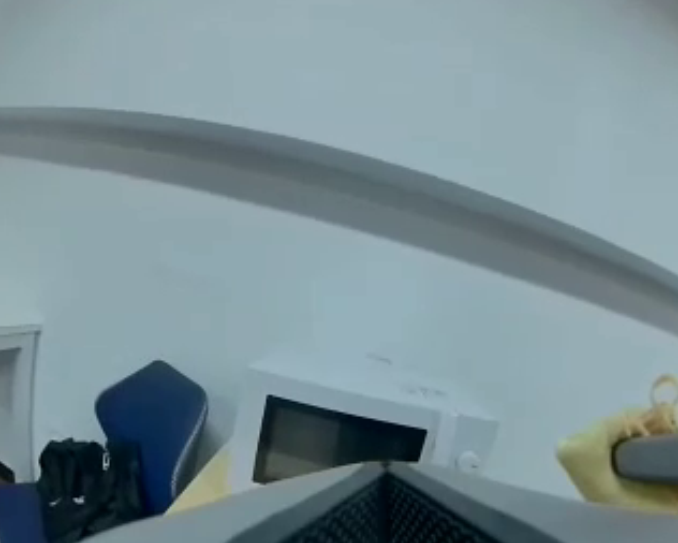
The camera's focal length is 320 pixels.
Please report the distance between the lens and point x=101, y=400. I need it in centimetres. 86.2 cm
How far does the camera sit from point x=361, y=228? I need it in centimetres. 97.0 cm
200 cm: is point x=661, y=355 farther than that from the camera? no
